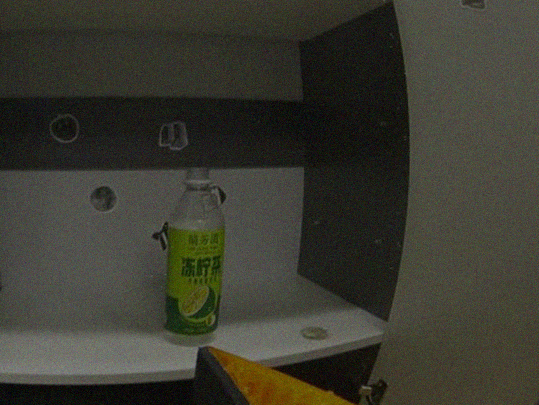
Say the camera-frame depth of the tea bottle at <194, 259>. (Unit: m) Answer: 0.422
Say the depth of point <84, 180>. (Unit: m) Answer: 0.564
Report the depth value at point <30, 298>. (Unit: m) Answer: 0.510
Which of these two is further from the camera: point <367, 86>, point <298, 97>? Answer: point <298, 97>
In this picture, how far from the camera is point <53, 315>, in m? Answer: 0.471
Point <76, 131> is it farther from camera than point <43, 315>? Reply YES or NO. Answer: YES
